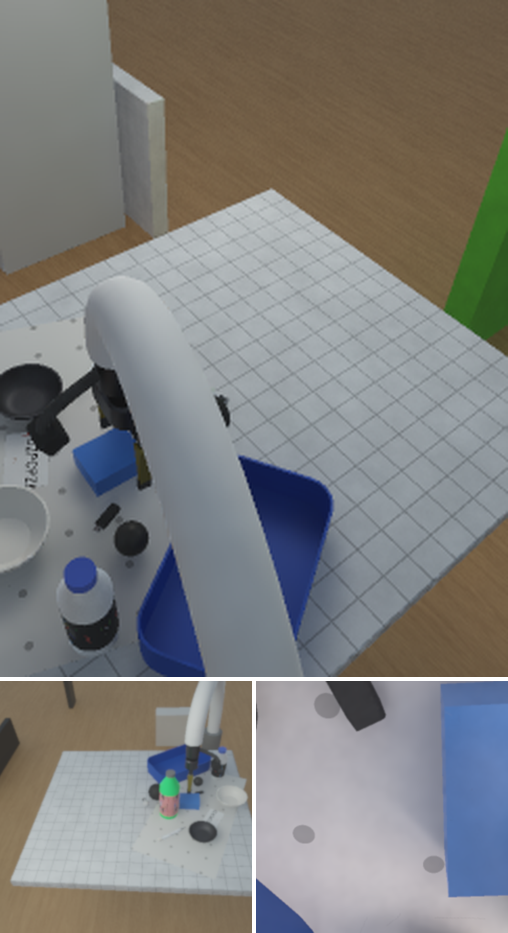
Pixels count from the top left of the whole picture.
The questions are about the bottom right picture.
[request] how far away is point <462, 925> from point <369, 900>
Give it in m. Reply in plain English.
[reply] Point <369, 900> and point <462, 925> are 0.048 metres apart.
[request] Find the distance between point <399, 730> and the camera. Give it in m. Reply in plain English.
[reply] Point <399, 730> is at a depth of 0.160 metres.
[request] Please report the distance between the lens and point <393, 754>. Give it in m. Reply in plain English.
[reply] Along the camera's viewing axis, point <393, 754> is 0.165 metres out.
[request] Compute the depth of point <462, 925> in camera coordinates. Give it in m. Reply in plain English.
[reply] Along the camera's viewing axis, point <462, 925> is 0.205 metres out.
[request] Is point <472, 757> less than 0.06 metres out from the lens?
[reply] no
